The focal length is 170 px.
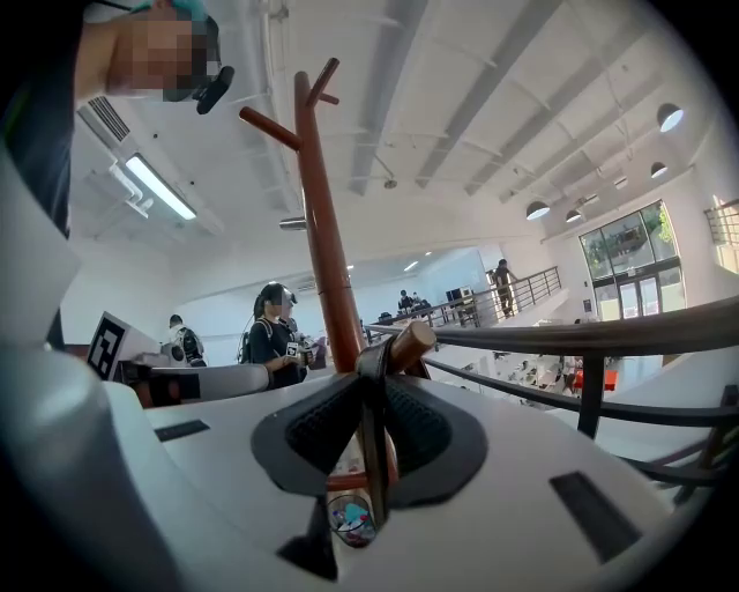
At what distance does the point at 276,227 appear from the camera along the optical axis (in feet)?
10.147

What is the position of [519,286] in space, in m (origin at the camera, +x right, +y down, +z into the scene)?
(4.286, -0.205, 4.159)

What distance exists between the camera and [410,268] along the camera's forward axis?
190.41 inches

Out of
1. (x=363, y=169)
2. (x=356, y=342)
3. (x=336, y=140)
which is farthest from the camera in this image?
(x=363, y=169)

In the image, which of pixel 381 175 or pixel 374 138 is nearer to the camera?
pixel 374 138

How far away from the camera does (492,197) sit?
414.0cm

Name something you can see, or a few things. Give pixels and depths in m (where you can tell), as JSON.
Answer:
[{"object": "peg", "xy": [412, 341], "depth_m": 0.102}, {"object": "strap", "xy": [371, 445]}]

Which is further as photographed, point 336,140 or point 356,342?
point 336,140

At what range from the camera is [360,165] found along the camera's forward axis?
2724 mm

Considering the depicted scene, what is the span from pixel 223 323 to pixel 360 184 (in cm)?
445.4

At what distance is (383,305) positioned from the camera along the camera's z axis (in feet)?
15.516

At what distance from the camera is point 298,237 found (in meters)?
3.220

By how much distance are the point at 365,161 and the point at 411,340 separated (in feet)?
11.090

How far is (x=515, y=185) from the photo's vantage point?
353.5 cm

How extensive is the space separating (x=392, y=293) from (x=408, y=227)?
71.94 inches

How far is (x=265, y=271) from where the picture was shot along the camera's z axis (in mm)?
3040

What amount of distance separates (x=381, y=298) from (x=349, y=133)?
3729 millimetres

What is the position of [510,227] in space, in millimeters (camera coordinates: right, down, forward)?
(4173, -1962, 4195)
